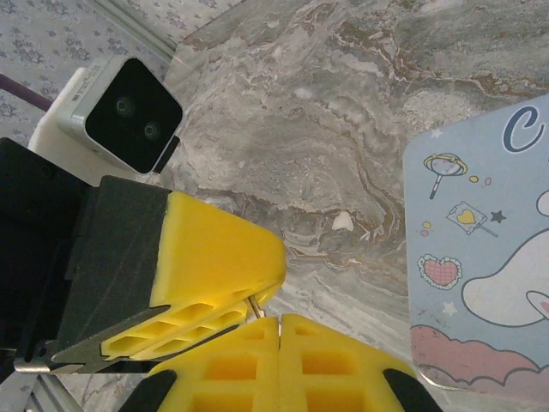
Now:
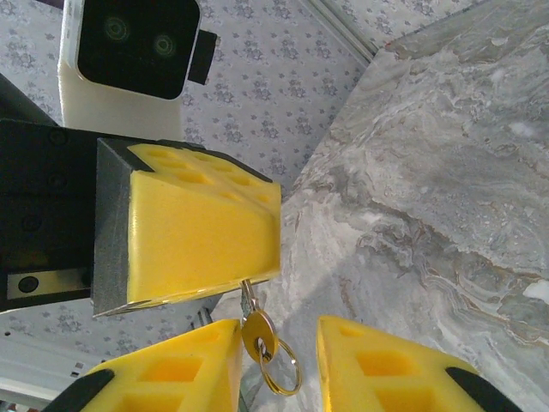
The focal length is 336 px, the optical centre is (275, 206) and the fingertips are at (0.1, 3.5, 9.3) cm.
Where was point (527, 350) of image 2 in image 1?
[344, 273]
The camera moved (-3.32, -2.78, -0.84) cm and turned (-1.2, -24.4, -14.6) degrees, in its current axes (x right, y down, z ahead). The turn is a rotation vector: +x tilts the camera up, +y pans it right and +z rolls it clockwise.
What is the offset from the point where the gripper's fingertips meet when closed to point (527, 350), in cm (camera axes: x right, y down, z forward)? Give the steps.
Match in image 1: (344, 273)
Lens distortion: small, but the shift is too small to rely on once the turn is undone
Estimated depth ≈ 24.0 cm
Right of the camera ≈ 18.3 cm
Down from the camera ≈ 10.4 cm
Offset = (right, down, depth) - fingertips = (18.3, 10.4, 24.0) - (0.1, 3.5, 9.3) = (18.2, 6.9, 14.7) cm
Is that point where the fingertips would close? no
